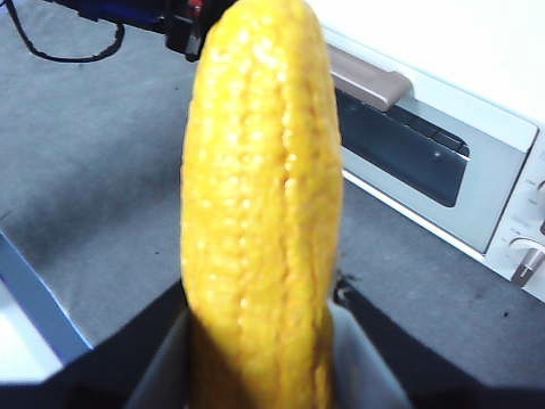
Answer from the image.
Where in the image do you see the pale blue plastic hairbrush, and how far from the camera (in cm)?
I don't see any pale blue plastic hairbrush in this image.
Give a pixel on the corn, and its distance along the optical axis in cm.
(261, 213), 10.0 cm
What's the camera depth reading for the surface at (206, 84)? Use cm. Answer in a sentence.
The estimated depth of the surface at (206, 84) from the camera is 10.4 cm.
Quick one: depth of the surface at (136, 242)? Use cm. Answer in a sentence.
From the viewpoint of this photo, the surface at (136, 242) is 51.5 cm away.
